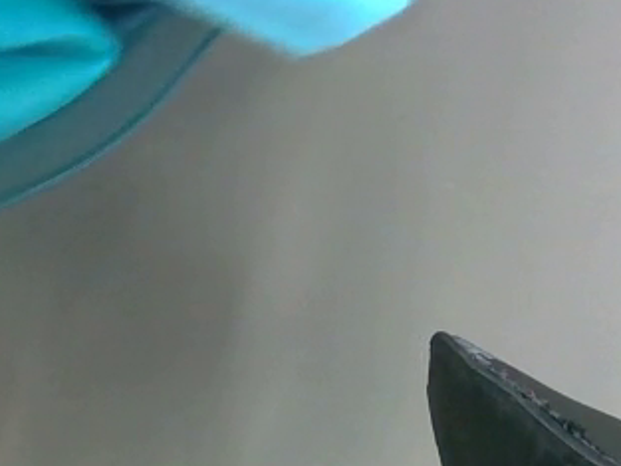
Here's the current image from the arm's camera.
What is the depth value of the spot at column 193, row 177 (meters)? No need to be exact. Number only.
0.21
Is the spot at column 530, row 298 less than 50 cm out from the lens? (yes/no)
yes
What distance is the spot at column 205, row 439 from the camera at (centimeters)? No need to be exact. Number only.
20
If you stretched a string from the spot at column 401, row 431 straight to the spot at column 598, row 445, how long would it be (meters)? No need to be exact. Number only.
0.13
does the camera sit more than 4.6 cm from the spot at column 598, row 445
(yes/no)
yes
